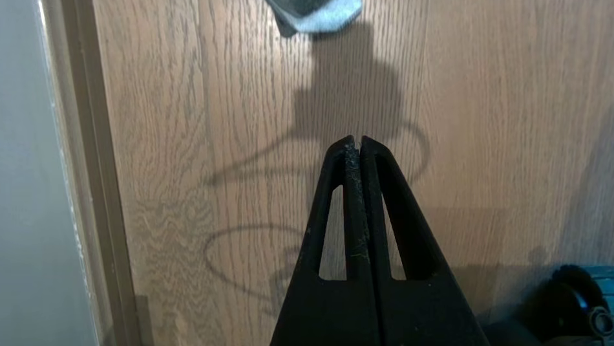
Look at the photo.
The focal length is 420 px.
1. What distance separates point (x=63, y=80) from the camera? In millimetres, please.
~437 millimetres
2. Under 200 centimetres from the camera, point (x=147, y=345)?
yes
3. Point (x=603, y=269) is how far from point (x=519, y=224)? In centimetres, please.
~10.5 centimetres
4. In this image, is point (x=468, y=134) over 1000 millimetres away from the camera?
no
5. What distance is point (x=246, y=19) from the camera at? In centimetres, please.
~47.7 centimetres
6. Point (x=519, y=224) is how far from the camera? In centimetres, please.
~54.5 centimetres
